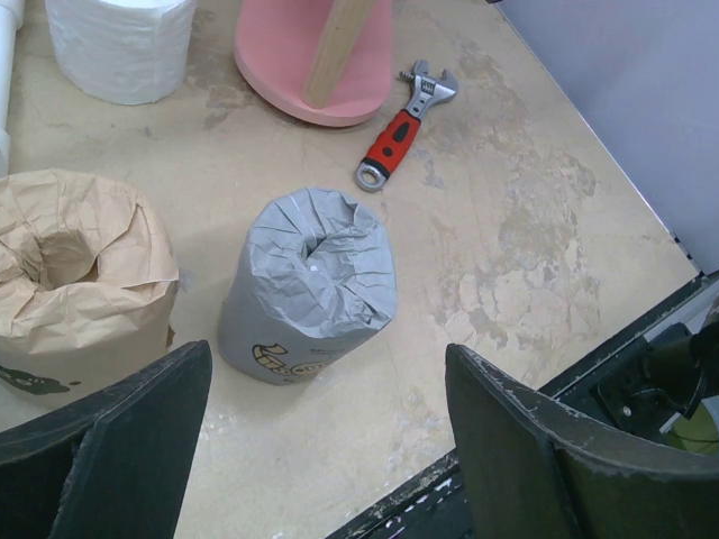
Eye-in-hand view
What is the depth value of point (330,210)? It's 33.0 cm away.
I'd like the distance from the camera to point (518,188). 61.1 cm from the camera.
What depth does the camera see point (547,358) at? The depth is 50.2 cm.
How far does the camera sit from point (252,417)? It's roughly 35.9 cm from the lens.
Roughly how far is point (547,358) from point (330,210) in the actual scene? It's about 30.4 cm.
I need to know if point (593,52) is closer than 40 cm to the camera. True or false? false
